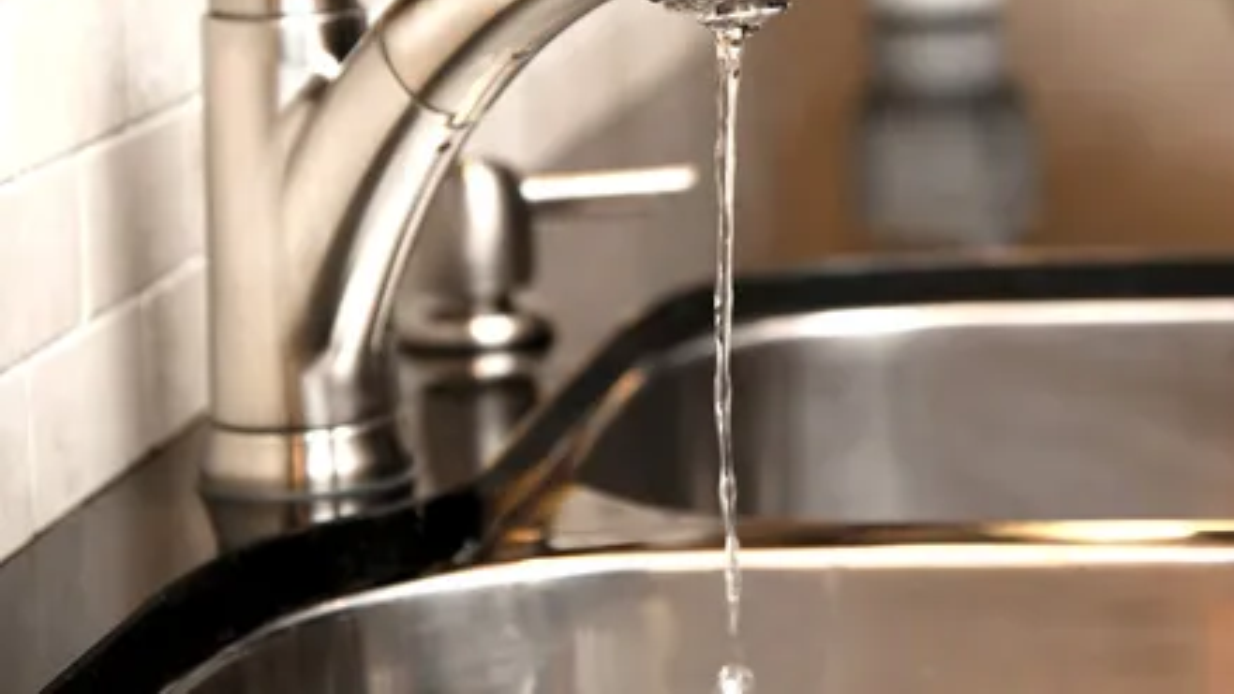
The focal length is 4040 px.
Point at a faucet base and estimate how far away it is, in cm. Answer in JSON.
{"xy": [307, 462], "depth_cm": 117.5}
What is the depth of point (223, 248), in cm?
115.5
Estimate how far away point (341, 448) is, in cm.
117.7
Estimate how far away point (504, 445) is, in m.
1.243
